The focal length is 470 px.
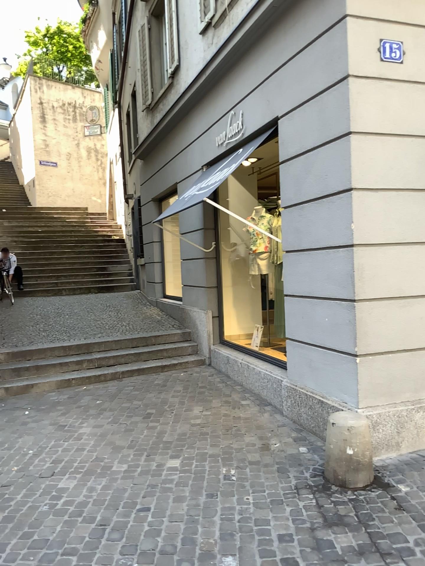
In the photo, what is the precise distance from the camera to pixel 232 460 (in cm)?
355

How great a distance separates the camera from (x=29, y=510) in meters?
2.98

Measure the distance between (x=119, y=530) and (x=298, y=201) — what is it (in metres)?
2.82

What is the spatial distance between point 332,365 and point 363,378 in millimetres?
302

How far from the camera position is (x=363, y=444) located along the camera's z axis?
3.14 meters

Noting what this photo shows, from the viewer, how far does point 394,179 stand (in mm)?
3537

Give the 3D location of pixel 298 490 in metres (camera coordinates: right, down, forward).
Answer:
(0.55, 1.36, 3.06)

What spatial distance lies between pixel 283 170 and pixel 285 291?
43.3 inches

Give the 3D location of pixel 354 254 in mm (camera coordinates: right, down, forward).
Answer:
(1024, -197, 3434)

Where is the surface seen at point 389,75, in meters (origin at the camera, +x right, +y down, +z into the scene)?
(1.31, -1.53, 3.50)

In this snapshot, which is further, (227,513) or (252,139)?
(252,139)

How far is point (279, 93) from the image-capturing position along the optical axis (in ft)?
14.0

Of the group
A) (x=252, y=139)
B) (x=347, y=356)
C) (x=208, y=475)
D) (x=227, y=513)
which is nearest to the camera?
(x=227, y=513)

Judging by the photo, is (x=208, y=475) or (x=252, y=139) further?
(x=252, y=139)

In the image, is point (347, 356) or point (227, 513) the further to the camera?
point (347, 356)

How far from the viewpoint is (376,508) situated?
2.83 meters

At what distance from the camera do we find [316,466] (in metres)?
3.39

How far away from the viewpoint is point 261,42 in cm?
452

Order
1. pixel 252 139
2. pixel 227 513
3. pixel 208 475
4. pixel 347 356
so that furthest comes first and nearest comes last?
1. pixel 252 139
2. pixel 347 356
3. pixel 208 475
4. pixel 227 513

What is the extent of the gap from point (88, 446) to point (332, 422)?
78.7 inches

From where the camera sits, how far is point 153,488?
317 cm

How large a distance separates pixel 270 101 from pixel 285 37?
552mm

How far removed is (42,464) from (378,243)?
305cm
